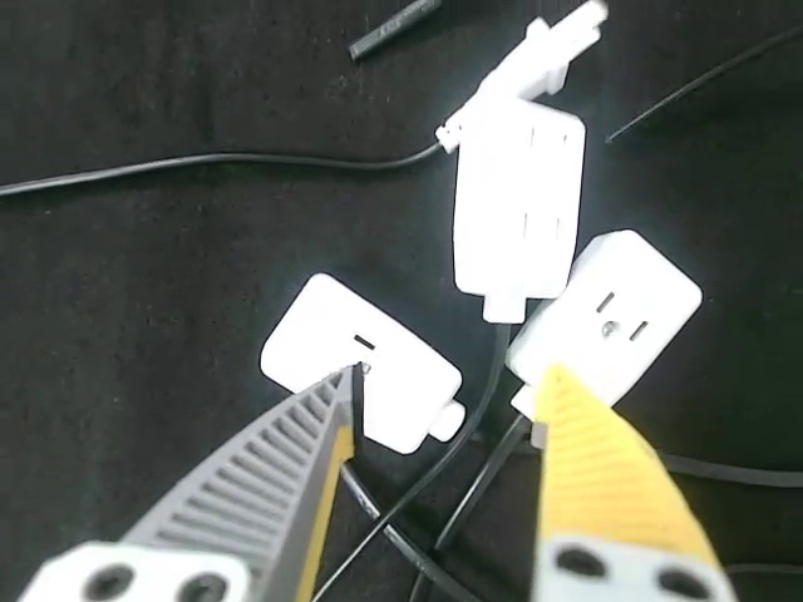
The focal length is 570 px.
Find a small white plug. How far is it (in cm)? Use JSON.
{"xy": [520, 163], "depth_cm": 14.2}
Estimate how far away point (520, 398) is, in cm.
15.4
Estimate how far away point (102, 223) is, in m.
0.161
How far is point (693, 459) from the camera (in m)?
0.171
